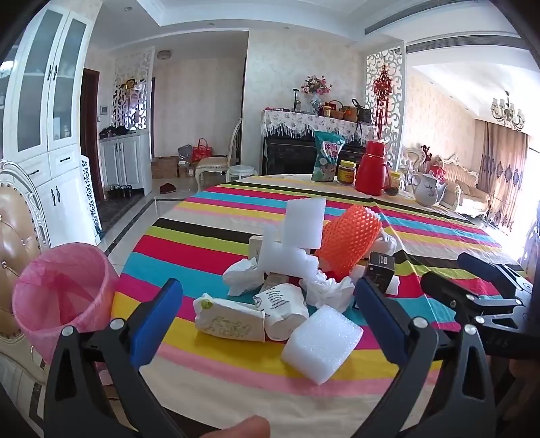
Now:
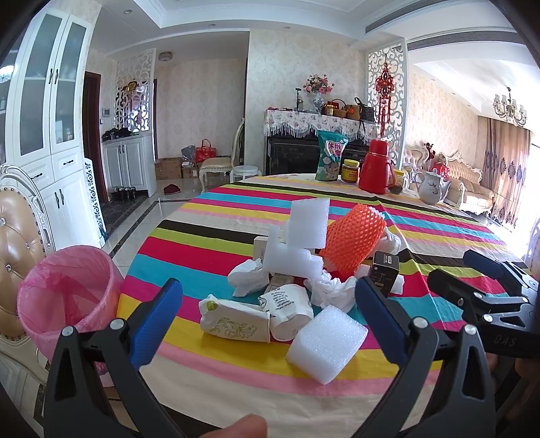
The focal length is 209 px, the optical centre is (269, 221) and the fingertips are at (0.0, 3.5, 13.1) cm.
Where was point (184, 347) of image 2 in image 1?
[179, 346]
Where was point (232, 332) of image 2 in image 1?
[226, 330]
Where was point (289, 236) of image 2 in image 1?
[285, 235]
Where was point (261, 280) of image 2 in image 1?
[256, 280]
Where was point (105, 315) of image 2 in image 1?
[99, 313]
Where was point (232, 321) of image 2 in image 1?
[227, 320]
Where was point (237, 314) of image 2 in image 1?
[232, 313]
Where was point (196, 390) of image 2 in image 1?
[191, 389]
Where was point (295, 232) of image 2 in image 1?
[291, 232]
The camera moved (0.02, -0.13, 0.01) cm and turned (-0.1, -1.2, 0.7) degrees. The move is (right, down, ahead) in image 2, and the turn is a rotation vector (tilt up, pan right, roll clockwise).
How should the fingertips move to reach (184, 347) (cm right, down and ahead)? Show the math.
Match in image 1: (179, 346)
Lens distortion: too large to triangulate
Estimated depth ≈ 20.5 cm
Right of the camera ≈ -10.3 cm
Down from the camera ≈ 15.4 cm
Offset = (right, down, depth) - fingertips = (-10.3, 15.4, 20.5) - (0.0, 3.5, 13.1) = (-10.3, 11.9, 7.4) cm
Would the fingertips close on that exact spot? no
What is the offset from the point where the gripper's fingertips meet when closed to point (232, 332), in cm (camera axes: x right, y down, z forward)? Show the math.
Match in image 1: (226, 330)
Lens distortion: too large to triangulate
Estimated depth ≈ 21.8 cm
Right of the camera ≈ -4.3 cm
Down from the camera ≈ 13.0 cm
Offset = (right, down, depth) - fingertips = (-4.3, 13.0, 21.8) - (0.0, 3.5, 13.1) = (-4.3, 9.5, 8.7) cm
Would the fingertips close on that exact spot? no
